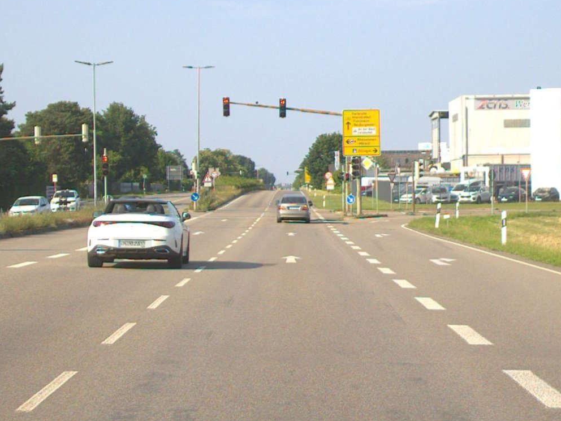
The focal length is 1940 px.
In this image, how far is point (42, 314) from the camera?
76.2 feet

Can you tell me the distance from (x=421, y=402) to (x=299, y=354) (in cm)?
417

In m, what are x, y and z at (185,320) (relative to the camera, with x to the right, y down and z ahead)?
(-1.11, 1.28, 22.66)

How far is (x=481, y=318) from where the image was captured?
930 inches

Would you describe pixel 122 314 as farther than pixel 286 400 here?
Yes

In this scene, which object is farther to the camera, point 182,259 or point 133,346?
point 182,259

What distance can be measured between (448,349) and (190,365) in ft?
10.2

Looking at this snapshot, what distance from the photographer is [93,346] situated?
61.2 ft

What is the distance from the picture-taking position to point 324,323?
22.5 metres

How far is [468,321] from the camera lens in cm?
2341

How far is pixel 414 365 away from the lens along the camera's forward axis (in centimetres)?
1726

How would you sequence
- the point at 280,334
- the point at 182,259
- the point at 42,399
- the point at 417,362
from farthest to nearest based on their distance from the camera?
1. the point at 182,259
2. the point at 280,334
3. the point at 417,362
4. the point at 42,399

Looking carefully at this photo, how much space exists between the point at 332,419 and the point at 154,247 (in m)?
24.1

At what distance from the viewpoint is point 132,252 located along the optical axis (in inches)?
1459

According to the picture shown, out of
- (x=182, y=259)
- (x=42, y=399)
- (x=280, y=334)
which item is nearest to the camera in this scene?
(x=42, y=399)

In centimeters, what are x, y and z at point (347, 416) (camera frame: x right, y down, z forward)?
(45, 139, 1317)

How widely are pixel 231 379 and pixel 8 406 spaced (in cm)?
272

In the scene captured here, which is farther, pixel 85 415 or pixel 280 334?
pixel 280 334

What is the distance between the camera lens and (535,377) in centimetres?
1612

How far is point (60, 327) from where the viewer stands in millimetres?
21199

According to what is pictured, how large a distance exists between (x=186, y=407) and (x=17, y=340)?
588 cm

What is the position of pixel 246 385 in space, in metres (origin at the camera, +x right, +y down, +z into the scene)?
(-0.27, 1.36, 15.24)

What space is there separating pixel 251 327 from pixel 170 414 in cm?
858
